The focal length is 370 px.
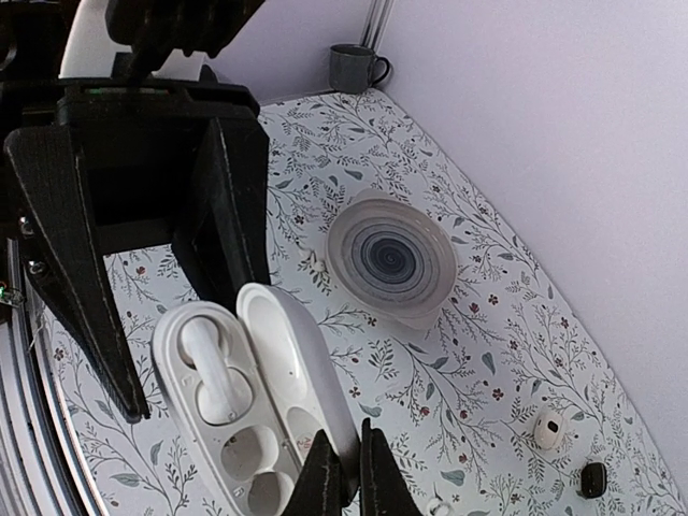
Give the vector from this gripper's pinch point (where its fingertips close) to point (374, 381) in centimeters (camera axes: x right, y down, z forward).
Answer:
(3.2, 9.2, 31.4)

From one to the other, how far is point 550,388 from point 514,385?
6.9 centimetres

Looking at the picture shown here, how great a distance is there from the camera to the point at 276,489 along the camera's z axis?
0.281ft

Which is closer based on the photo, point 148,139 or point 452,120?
point 148,139

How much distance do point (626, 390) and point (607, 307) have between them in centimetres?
16.2

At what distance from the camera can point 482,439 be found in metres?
0.391

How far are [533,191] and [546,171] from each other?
0.147 ft

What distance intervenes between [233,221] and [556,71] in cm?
53.2

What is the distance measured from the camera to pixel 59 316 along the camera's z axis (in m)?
0.092

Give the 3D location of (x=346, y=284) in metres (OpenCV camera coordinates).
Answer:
(0.002, 0.035, 0.450)

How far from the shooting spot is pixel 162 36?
7.9 centimetres

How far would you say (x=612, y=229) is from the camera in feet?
1.443

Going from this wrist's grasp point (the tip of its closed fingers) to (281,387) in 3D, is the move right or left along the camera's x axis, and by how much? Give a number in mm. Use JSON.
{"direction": "left", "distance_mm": 18}

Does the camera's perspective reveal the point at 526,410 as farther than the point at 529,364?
No

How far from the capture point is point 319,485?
0.216 ft

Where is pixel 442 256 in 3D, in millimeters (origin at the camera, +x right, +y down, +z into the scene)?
(138, 1, 512)

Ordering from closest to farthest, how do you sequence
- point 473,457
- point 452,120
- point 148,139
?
1. point 148,139
2. point 473,457
3. point 452,120

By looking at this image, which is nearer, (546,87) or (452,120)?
(546,87)

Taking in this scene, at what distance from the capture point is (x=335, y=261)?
464 mm

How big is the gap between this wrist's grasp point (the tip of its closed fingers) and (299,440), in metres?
0.015

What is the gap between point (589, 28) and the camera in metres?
0.353

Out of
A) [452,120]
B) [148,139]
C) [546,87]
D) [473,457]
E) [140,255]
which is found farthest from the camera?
[452,120]

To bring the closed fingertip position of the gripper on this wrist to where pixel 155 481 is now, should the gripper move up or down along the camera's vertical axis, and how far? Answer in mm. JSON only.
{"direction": "down", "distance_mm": 177}

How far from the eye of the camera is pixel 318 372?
83mm

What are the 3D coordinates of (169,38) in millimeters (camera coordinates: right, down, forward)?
(-49, -60, 81)

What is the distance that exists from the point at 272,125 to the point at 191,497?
56.4 cm

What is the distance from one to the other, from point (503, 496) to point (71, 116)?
1.677ft
